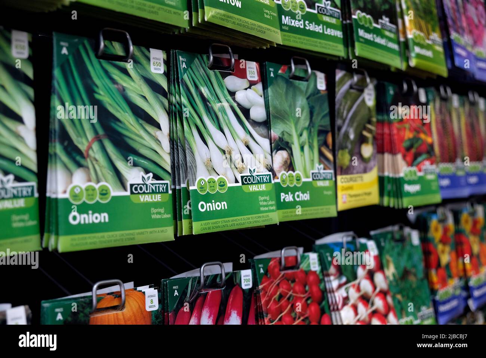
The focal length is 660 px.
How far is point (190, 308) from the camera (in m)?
0.556
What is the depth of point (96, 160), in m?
0.494
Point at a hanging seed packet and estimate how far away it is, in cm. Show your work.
Location: (109, 147)
Opposite edges: (106, 40), (112, 245)
Span in the image = √((112 − 106)² + (245 − 40)²) = 205 px
Real span ≈ 15.5 cm
Depth = focal length × real span / span in the image = 660 × 15.5 / 205 = 49.9 cm
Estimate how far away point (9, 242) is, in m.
0.463
